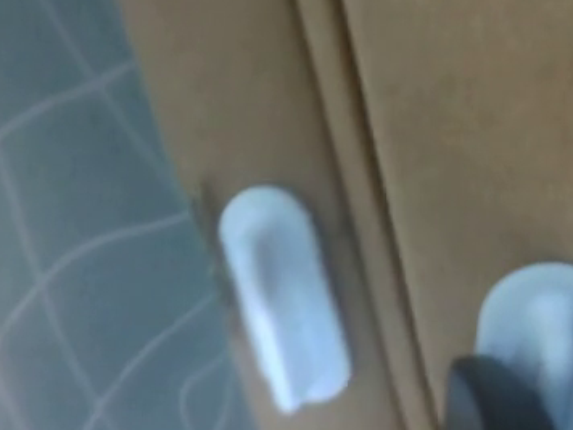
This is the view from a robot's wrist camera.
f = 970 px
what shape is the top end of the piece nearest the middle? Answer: it's rounded, like a half circle.
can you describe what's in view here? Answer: a blurry close-up shows tan, cardboard-looking surfaces with pale rounded pieces on them. to the left is a blue-grey surface with light curvy lines, and something dark pokes in at the bottom right.
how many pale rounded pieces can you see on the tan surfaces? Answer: there are two, one of them cut off by the edge of the photo.
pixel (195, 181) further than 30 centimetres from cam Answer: no
